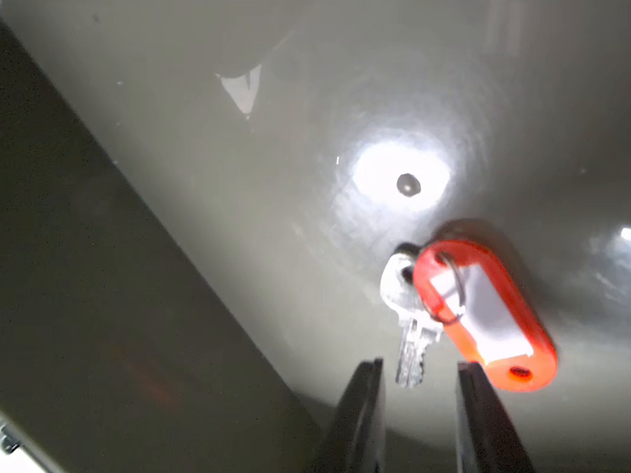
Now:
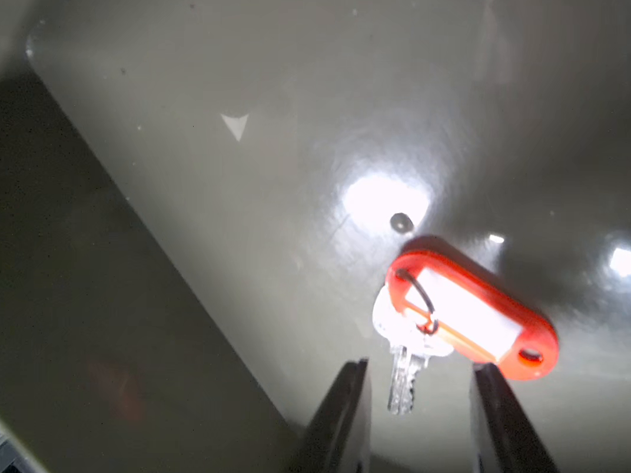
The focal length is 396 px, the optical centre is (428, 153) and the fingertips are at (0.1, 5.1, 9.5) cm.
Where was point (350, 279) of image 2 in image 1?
[354, 247]
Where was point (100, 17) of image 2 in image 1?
out of view
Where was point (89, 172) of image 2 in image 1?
[71, 132]
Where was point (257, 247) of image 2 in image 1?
[254, 212]
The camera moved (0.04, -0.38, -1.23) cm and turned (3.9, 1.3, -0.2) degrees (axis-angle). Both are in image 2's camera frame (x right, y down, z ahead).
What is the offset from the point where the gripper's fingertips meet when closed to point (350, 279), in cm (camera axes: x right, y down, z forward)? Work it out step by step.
In image 1: (354, 247)
Lens distortion: small
Corrected for the turn = (354, 247) rotated by (-3.9, -1.3, 0.2) degrees = (343, 276)
Parallax in x = 343 - 350 = -7 px, too small to triangulate
Depth ≈ 11.6 cm
Right of the camera ≈ -2.3 cm
Down from the camera ≈ 3.4 cm
From the fingertips = (right, down, depth) - fingertips = (-2.3, 3.4, 11.6) - (0.1, 5.1, 9.5) = (-2.4, -1.7, 2.1) cm
Is that point where the fingertips would close? no
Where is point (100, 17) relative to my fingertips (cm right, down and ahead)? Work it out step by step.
In image 1: out of view, so can't triangulate
Depth ≈ 11.0 cm
Right of the camera ≈ -9.1 cm
Down from the camera ≈ -3.5 cm
From the fingertips = (right, down, depth) - fingertips = (-9.1, -3.5, 11.0) - (0.1, 5.1, 9.5) = (-9.2, -8.6, 1.5) cm
Is that point where the fingertips would close? no
